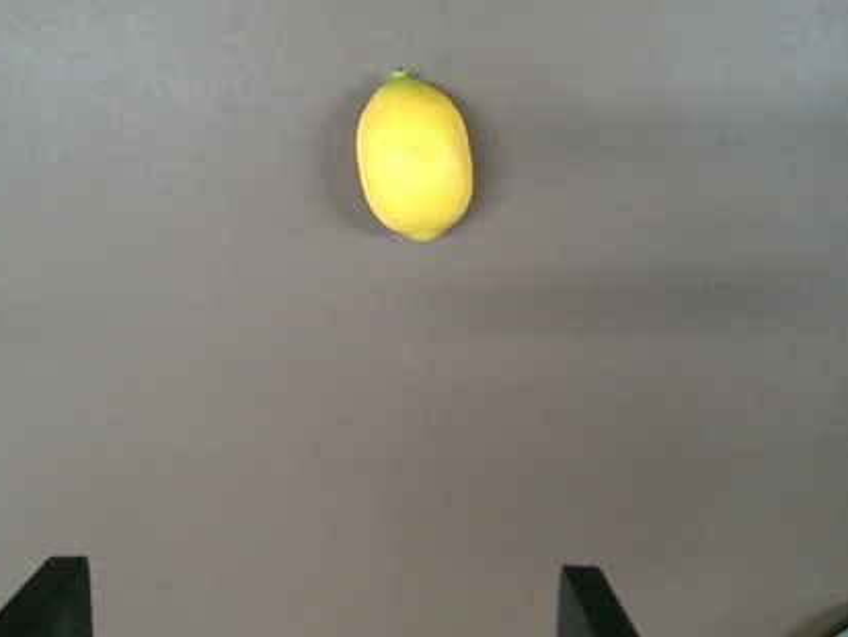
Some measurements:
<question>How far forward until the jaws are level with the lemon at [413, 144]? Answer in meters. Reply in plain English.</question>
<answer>The lemon at [413, 144]: 0.259 metres.</answer>
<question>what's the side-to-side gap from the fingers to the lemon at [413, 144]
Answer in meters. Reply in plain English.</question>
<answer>Probably 0.029 metres right.</answer>
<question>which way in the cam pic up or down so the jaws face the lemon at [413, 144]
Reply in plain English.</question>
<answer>Up, toward the lemon at [413, 144].</answer>
